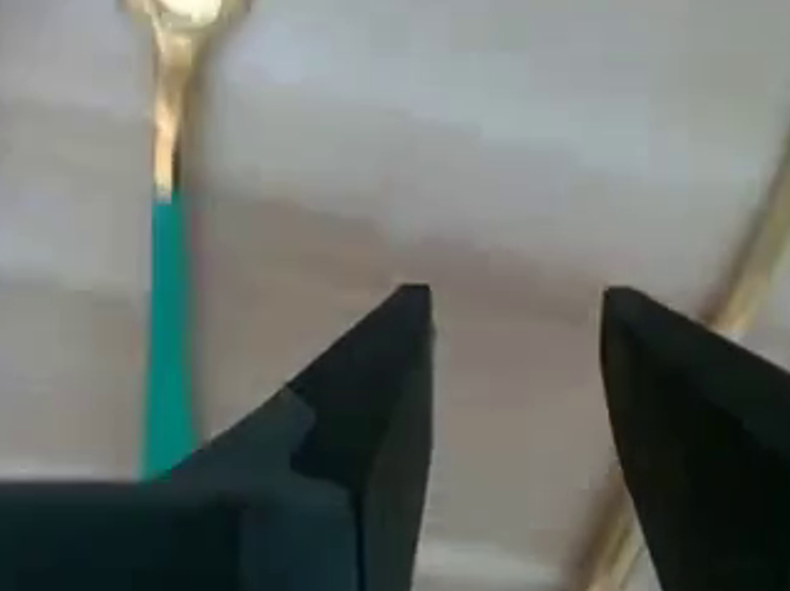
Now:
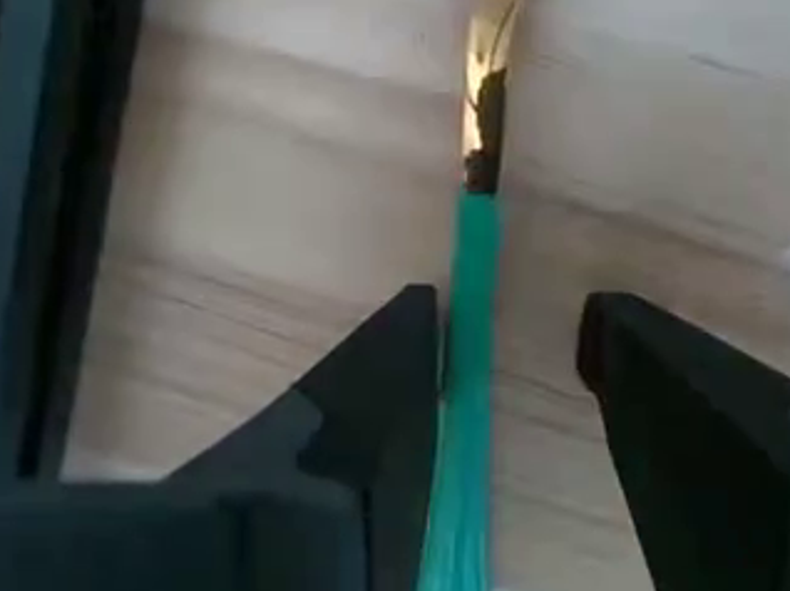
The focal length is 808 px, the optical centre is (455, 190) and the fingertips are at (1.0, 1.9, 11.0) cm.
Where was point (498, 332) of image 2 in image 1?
[195, 293]
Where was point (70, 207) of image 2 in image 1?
out of view
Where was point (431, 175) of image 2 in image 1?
[137, 185]
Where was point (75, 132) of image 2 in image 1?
out of view
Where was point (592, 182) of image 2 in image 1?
[258, 179]
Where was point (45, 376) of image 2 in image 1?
out of view
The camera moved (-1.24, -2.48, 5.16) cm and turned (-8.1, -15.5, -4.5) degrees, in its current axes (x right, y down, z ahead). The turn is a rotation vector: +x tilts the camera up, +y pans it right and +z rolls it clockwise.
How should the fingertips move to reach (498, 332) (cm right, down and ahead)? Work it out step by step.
Same point in image 1: (195, 293)
Lens distortion: small
Corrected for the turn = (195, 293) rotated by (8.1, 15.5, 4.5) degrees = (421, 164)
Parallax in y = 164 − 332 = -168 px
Pixels from centre = 164 − 190 = -26 px
Depth = (focal length × move down − pixels from centre × move ahead) / parallax = (808 × (-2.48) − (-26) × 5.16) / (-168) = (-2003.84 − (-134.16)) / (-168) = -1869.68 / (-168) = 11.1 cm
Right of the camera = (x − centre x) × depth / focal length = (498 − 455) × 11.1 / 808 = 0.6 cm
Down from the camera = (y − centre y) × depth / focal length = (332 − 190) × 11.1 / 808 = 2.0 cm
From the fingertips = (right, down, depth) − fingertips = (0.6, 2.0, 11.1) − (1.0, 1.9, 11.0) = (-0.4, 0.1, 0.1) cm
Would closing now pinch that exact spot? yes
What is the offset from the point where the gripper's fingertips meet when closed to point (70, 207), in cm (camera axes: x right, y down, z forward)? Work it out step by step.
Same point in image 1: out of view, so can't triangulate
Estimated depth ≈ 11.0 cm
Right of the camera = (x − centre x) × depth / focal length = (70 − 455) × 11.0 / 808 = -5.2 cm
Down from the camera = (y − centre y) × depth / focal length = (207 − 190) × 11.0 / 808 = 0.2 cm
From the fingertips = (right, down, depth) − fingertips = (-5.2, 0.2, 11.0) − (1.0, 1.9, 11.0) = (-6.2, -1.7, 0.0) cm
Would closing now pinch that exact spot? no
